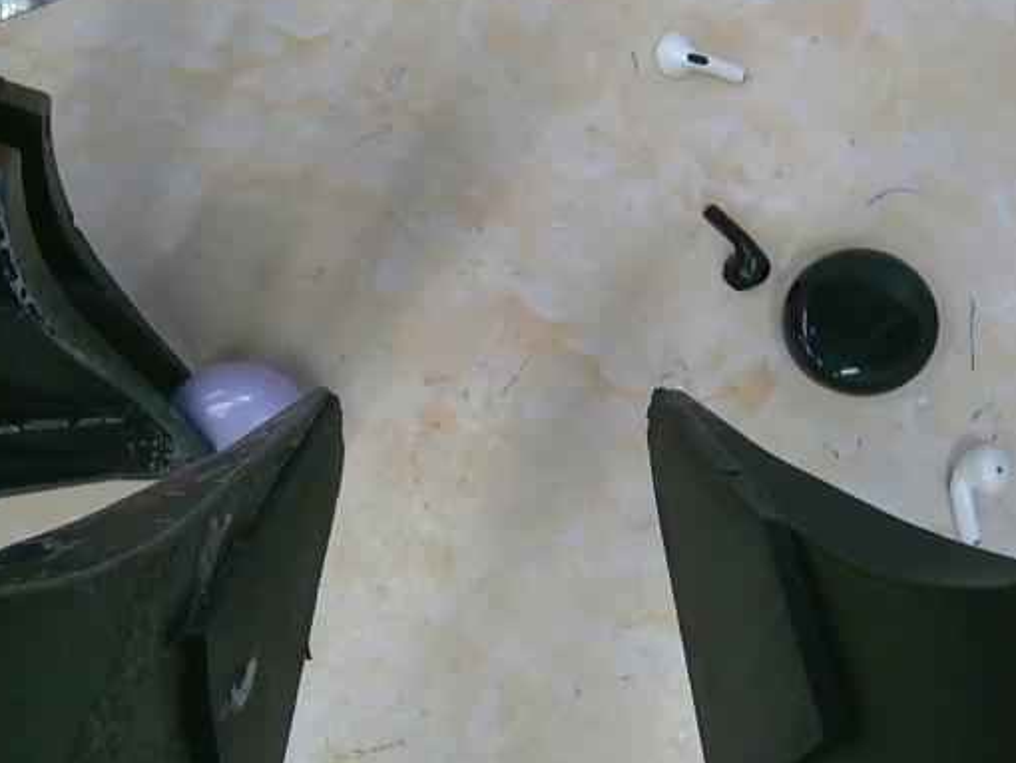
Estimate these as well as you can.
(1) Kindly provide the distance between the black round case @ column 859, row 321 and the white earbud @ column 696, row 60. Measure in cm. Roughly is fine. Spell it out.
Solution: eleven centimetres
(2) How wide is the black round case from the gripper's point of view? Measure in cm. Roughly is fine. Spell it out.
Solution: five centimetres
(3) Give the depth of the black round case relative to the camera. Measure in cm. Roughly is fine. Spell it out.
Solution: twenty-five centimetres
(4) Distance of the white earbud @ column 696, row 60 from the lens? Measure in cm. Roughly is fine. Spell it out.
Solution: twenty-seven centimetres
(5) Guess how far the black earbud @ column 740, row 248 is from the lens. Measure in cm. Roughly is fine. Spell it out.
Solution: twenty-seven centimetres
